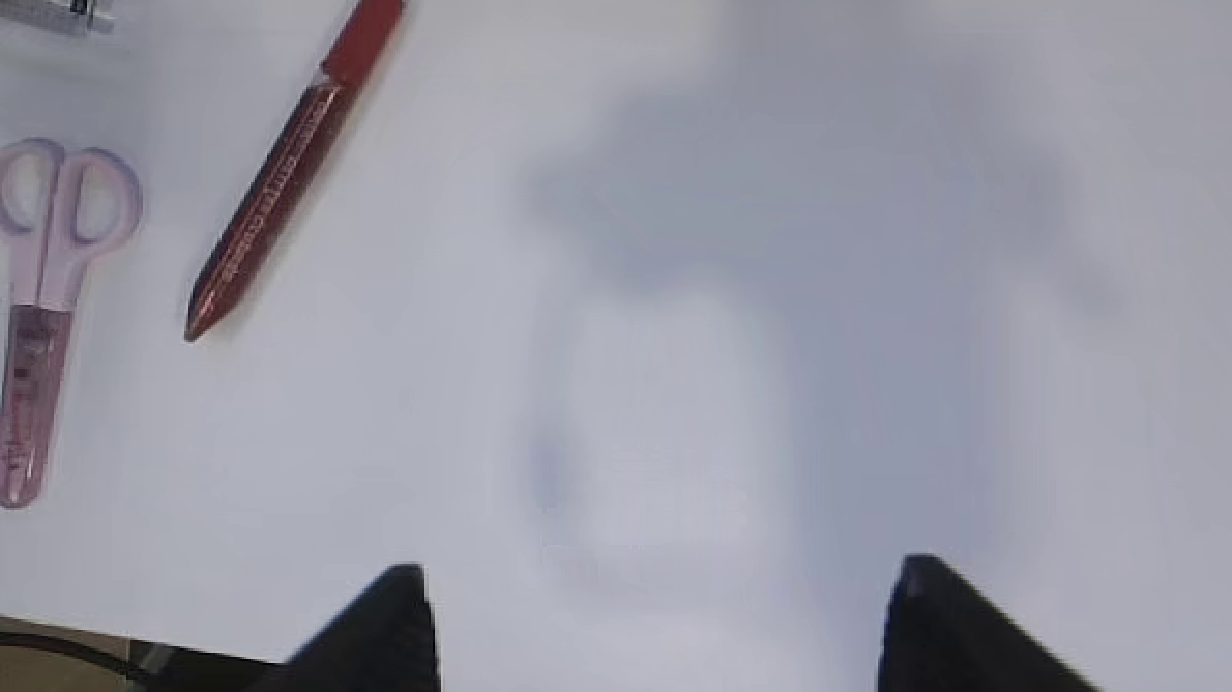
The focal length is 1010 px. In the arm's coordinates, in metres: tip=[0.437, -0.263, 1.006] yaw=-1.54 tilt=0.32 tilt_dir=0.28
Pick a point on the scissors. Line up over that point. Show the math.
Scissors: at (50, 249)
Where the gripper would land: (696, 380)
Offset right in the image: about -0.216 m
Offset up in the image: about 0.043 m
Image right, in the arm's axes = (cos(yaw), sin(yaw)) = (cos(-1.54), sin(-1.54)) = (0.031, -1.000)
Image up, in the arm's axes = (-sin(yaw), cos(yaw)) = (1.000, 0.031)
Move = offset right * image right + offset up * image up = -0.216 * (0.031, -1.000) + 0.043 * (1.000, 0.031) = (0.036, 0.217) m
New position = tip + move = (0.437, -0.263) + (0.036, 0.217) = (0.473, -0.046) m
Distance to move = sqrt(0.036^2 + 0.217^2) = 0.220 m
Lined up already (within 0.02 m)? 0.220 >= 0.02, so no
